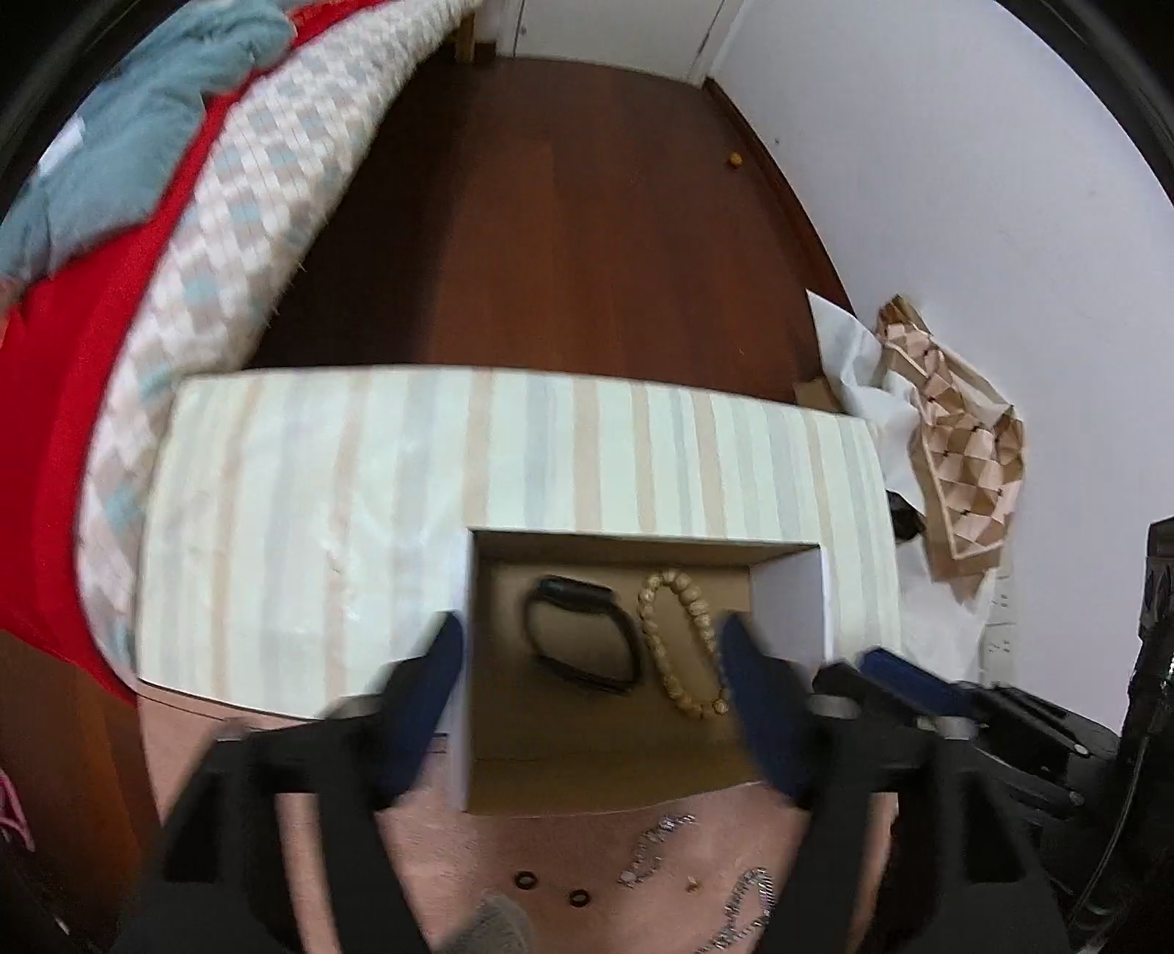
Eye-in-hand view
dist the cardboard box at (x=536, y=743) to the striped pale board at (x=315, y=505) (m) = 0.186
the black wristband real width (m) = 0.067
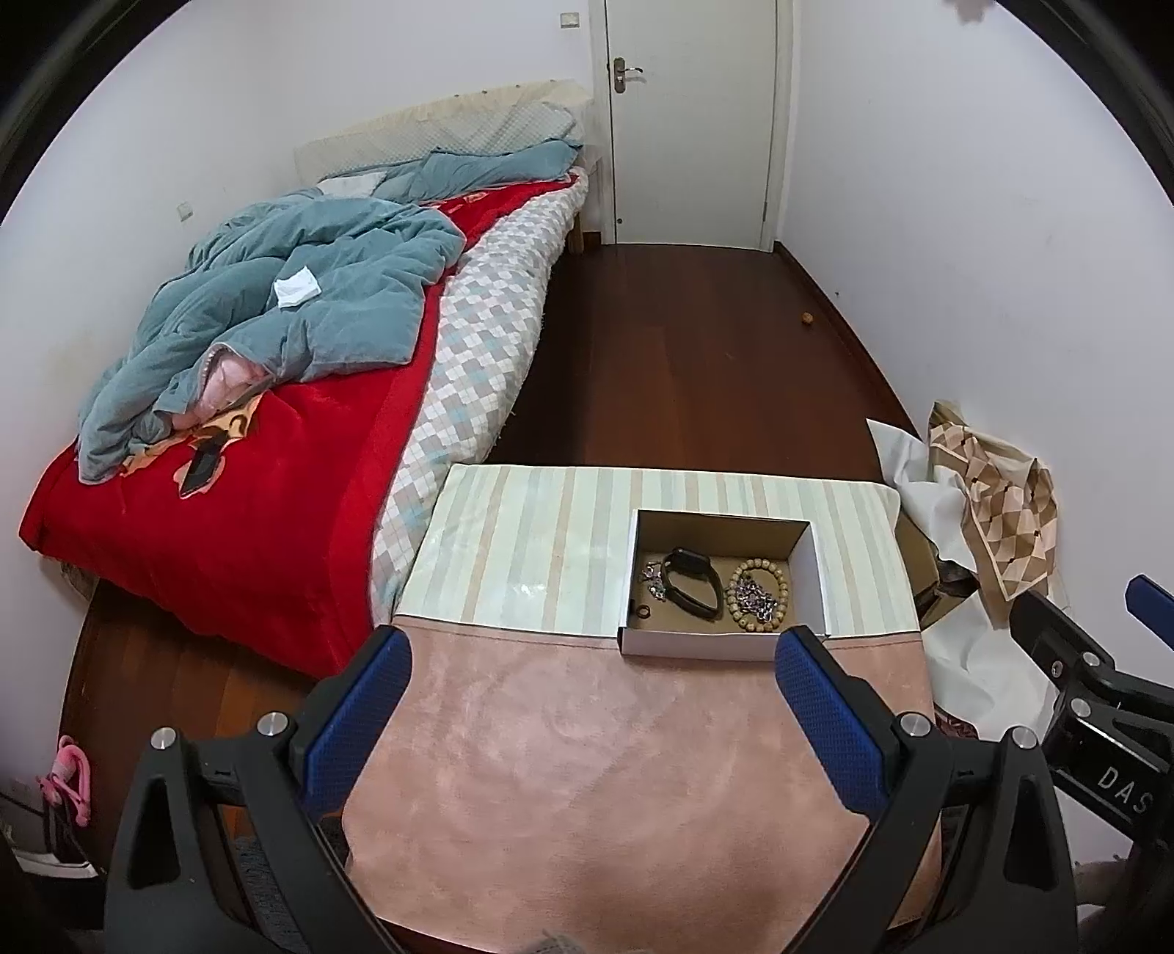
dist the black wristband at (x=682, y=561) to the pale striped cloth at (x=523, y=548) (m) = 0.172
